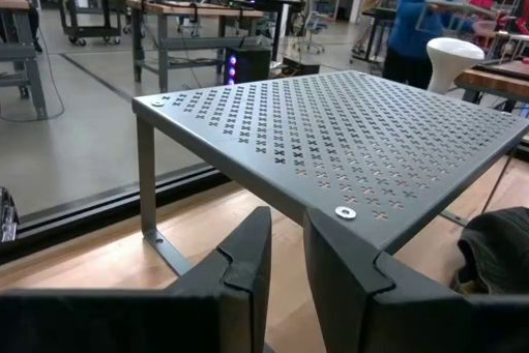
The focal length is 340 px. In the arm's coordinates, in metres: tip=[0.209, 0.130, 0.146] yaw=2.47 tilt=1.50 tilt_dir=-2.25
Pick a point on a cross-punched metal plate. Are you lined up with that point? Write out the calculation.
Cross-punched metal plate: pixel (332, 140)
Going straight down, the gripper lands at: (282, 259)
Offset right in the picture ≈ 0.039 m
Offset up in the picture ≈ 0.114 m
Picture right, in the arm's axes = (cos(yaw), sin(yaw)) = (cos(2.47), sin(2.47)) = (-0.783, 0.622)
Picture up, in the arm's axes = (-sin(yaw), cos(yaw)) = (-0.622, -0.783)
Move = offset right · picture right + offset up · picture up = 0.039 · (-0.783, 0.622) + 0.114 · (-0.622, -0.783) = (-0.101, -0.065) m
New position = tip + move = (0.209, 0.130) + (-0.101, -0.065) = (0.108, 0.065) m
Distance to move = √((-0.101)² + (-0.065)²) = 0.120 m
Lined up (within 0.02 m)? 0.120 ≥ 0.02, so no
